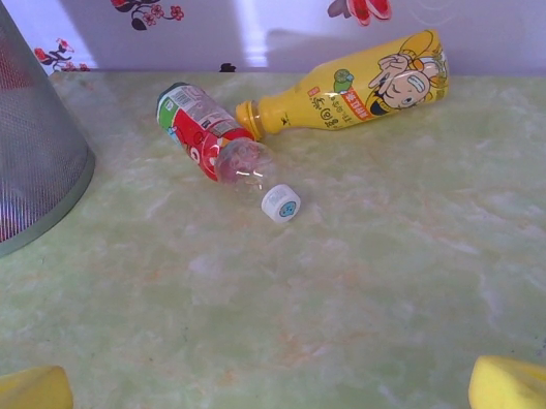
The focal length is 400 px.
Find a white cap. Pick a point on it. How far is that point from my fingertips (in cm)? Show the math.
Where the fingertips would meet: at (268, 381), depth ≈ 9.3 cm
White cap: at (280, 205), depth ≈ 33.7 cm
Forward = object depth - fingertip depth = 33.7 - 9.3 = 24.4 cm
Right of the fingertips ≈ 1.4 cm
Down from the fingertips ≈ -5.2 cm
Total distance = sqrt(forward^2 + right^2 + down^2) = sqrt(24.4^2 + 1.4^2 + (-5.2)^2) = 25.0 cm
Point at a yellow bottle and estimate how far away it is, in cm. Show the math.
Position in the image: (381, 81)
Opposite edges: (332, 61), (353, 124)
Size in pixels = sqrt((353 - 332)^2 + (124 - 61)^2) = 66 px
Actual size ≈ 6.4 cm
Distance from the camera = focal length * actual size / size in pixels = 400 * 6.4 / 66 = 38.8 cm
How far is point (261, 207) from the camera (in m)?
0.388
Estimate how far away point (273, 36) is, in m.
0.521
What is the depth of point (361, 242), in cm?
33.6
